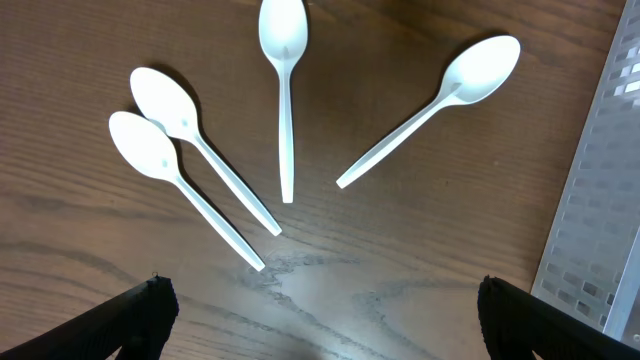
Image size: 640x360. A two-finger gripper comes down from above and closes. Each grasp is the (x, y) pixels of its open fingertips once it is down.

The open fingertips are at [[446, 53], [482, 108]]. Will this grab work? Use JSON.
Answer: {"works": true}

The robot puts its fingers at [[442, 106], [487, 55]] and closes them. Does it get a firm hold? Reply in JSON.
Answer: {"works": false, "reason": "too_narrow"}

